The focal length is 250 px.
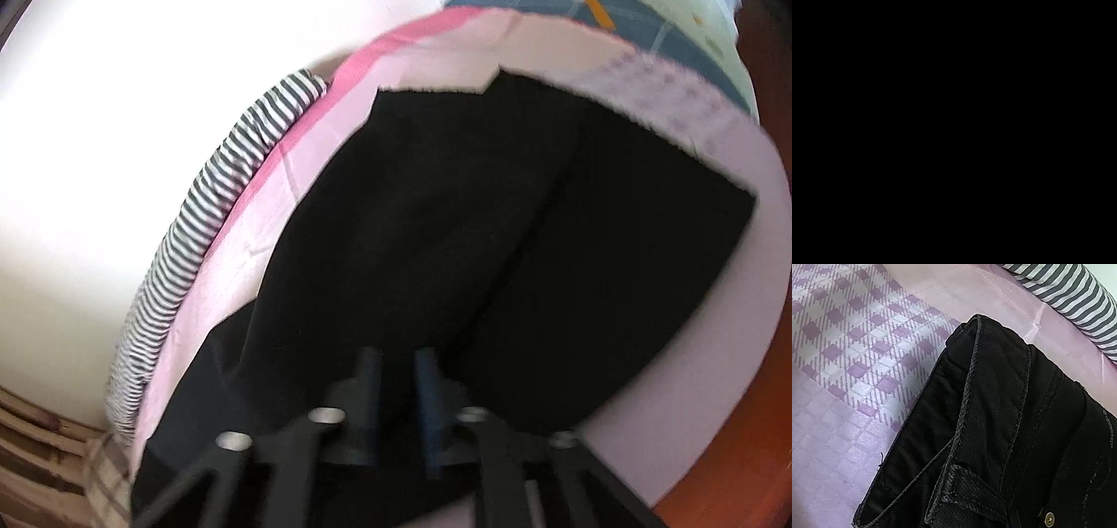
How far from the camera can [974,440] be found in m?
0.103

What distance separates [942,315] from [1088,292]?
27.2 centimetres

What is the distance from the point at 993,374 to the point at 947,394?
0.051 m

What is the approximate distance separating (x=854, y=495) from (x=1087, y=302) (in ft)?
1.369

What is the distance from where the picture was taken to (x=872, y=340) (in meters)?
0.177

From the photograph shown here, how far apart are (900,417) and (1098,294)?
384 mm

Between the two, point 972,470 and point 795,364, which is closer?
point 972,470

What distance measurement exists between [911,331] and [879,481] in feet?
0.414

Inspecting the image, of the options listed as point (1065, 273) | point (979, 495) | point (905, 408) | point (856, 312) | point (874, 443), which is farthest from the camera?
point (1065, 273)

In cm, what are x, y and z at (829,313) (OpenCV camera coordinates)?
(-9.7, -6.9, 16.9)

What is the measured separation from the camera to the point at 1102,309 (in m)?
0.350

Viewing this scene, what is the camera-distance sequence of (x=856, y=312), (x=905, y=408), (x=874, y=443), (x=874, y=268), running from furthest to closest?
1. (x=874, y=268)
2. (x=856, y=312)
3. (x=905, y=408)
4. (x=874, y=443)

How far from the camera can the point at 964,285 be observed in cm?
28.2

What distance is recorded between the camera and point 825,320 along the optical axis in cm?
16.4

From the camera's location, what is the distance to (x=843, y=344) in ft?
0.538

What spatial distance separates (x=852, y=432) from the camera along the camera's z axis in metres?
0.136

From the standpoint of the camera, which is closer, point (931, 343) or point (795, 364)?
point (795, 364)

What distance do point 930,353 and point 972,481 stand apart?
0.124 metres

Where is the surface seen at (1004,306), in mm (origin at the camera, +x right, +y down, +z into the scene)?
(60, -117, 299)

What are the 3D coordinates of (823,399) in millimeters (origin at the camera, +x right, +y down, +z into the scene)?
(-81, -2, 138)

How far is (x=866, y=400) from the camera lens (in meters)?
0.150

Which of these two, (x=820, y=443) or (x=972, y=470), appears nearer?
(x=972, y=470)

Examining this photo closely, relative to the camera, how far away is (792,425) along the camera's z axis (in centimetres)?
12.1
